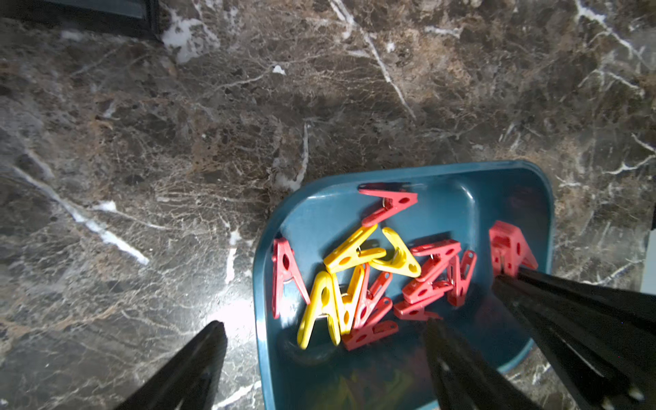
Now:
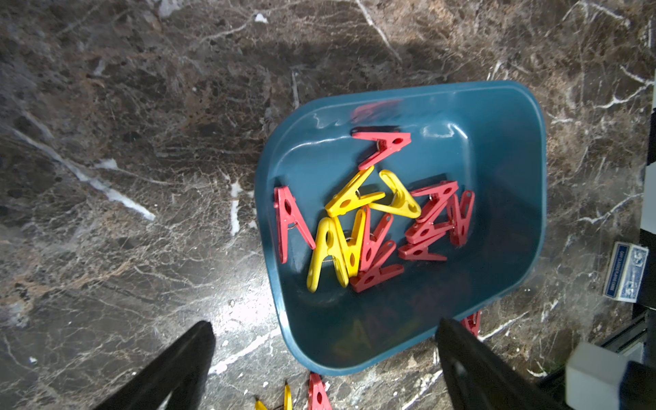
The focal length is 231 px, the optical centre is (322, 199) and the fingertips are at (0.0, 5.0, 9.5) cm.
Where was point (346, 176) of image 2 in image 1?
[349, 230]
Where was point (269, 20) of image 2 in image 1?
[287, 72]
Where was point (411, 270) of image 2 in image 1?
[406, 329]
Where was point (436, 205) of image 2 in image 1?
[437, 266]
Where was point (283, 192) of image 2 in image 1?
[282, 246]
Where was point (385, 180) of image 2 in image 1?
[387, 237]
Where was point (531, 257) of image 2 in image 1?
[528, 332]
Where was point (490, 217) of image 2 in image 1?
[490, 279]
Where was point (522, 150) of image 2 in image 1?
[529, 216]
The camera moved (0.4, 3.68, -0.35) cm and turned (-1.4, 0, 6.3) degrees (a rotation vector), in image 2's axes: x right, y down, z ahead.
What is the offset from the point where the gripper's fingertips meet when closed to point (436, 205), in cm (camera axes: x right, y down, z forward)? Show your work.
In image 1: (437, 266)
Lens distortion: small, but non-square pixels can throw off triangulation
Depth ≈ 23.1 cm
Right of the camera = (x - centre x) * depth / focal length = (436 - 322) * 23.1 / 231 = 11.4 cm
Down from the camera = (y - centre y) * depth / focal length = (205 - 199) * 23.1 / 231 = 0.6 cm
From the fingertips = (right, down, depth) - fingertips = (11.4, 0.6, 23.1) - (0.0, 5.0, 9.5) = (11.4, -4.4, 13.6) cm
Is that point where the fingertips would close? no
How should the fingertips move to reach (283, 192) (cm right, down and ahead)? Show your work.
In image 1: (282, 246)
Lens distortion: small
Without the rotation = (282, 246) rotated by (1.4, 0, -6.3) degrees = (287, 244)
Parallax in y = 244 - 192 = 52 px
Pixels from centre = 244 - 199 = 45 px
Depth = (focal length * move down - pixels from centre * move ahead) / parallax = (231 * 3.68 - 45 * (-0.35)) / 52 = (850.08 - (-15.75)) / 52 = 865.83 / 52 = 16.7 cm
Right of the camera = (x - centre x) * depth / focal length = (283 - 322) * 16.7 / 231 = -2.8 cm
Down from the camera = (y - centre y) * depth / focal length = (192 - 199) * 16.7 / 231 = -0.5 cm
From the fingertips = (right, down, depth) - fingertips = (-2.8, -0.5, 16.7) - (0.0, 5.0, 9.5) = (-2.8, -5.5, 7.2) cm
Is that point where the fingertips would close? no
